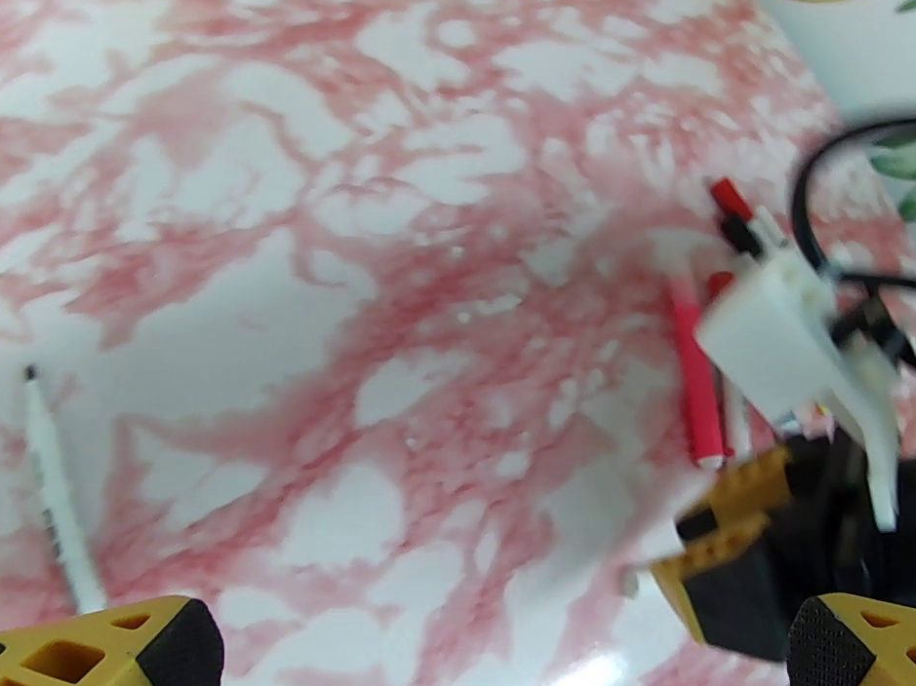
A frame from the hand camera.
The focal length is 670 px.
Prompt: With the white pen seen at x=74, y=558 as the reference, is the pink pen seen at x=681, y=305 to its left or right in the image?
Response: right

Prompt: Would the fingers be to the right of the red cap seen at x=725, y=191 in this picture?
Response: no

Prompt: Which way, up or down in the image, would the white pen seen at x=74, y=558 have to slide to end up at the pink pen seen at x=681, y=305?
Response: up

